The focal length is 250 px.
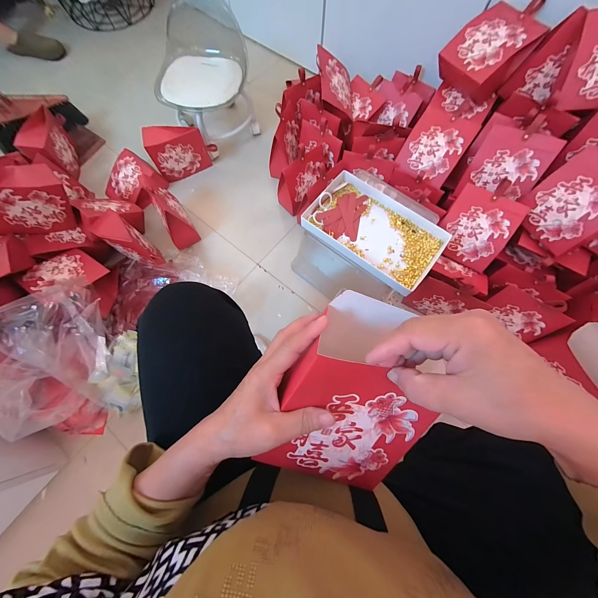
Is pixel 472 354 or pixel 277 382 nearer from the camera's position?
pixel 472 354

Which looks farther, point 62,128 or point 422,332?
point 62,128

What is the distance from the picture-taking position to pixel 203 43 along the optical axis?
784mm

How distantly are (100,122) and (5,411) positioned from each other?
1055 mm

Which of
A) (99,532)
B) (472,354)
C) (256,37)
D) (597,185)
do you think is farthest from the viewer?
(256,37)

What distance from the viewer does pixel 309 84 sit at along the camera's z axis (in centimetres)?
81.4

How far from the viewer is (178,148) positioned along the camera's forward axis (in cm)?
79.8

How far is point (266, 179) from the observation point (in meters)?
0.932

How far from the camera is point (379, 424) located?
9.81 inches

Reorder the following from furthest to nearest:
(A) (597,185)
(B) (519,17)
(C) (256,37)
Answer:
(C) (256,37)
(B) (519,17)
(A) (597,185)

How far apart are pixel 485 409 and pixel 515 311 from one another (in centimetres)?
62.7

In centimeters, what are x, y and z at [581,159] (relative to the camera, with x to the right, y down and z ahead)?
(59.2, -29.1, 52.9)

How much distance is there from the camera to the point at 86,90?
1.002 m

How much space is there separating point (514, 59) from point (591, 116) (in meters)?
0.222

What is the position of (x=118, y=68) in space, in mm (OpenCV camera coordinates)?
(-759, -969, 1063)

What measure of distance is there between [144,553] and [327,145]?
0.899 m

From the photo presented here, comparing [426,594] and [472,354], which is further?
[426,594]

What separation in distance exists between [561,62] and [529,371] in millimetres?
852

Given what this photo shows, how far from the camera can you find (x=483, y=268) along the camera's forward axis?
0.639 metres

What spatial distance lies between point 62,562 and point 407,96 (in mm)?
1179

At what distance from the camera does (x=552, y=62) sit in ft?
1.894

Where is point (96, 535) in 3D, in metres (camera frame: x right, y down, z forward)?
(-0.173, 0.201, 0.215)

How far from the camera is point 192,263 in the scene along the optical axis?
2.505 ft
